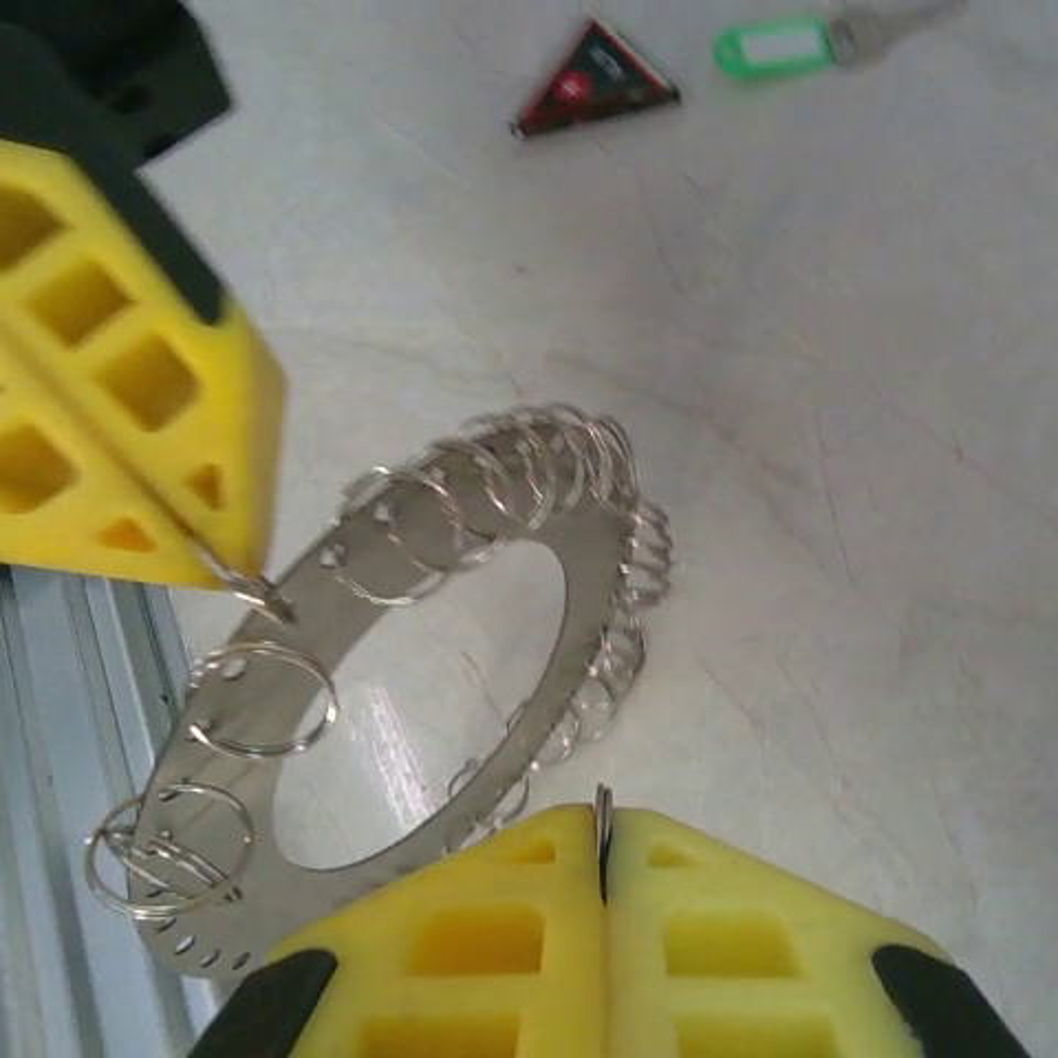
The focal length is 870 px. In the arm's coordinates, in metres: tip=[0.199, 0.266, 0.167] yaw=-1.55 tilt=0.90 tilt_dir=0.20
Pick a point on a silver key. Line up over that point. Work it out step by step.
Silver key: at (860, 34)
Going straight down, the gripper lands at: (730, 896)
Offset right in the image ≈ 0.071 m
Offset up in the image ≈ 0.302 m
Image right, in the arm's axes = (cos(yaw), sin(yaw)) = (cos(-1.55), sin(-1.55)) = (0.021, -1.000)
Image up, in the arm's axes = (-sin(yaw), cos(yaw)) = (1.000, 0.021)
Move = offset right × image right + offset up × image up = 0.071 × (0.021, -1.000) + 0.302 × (1.000, 0.021) = (0.303, -0.065) m
Goal = tip + move = (0.199, 0.266) + (0.303, -0.065) = (0.502, 0.201) m
Distance to move = √(0.303² + (-0.065)²) = 0.310 m
Already lined up (within 0.02 m)? 0.310 ≥ 0.02, so no
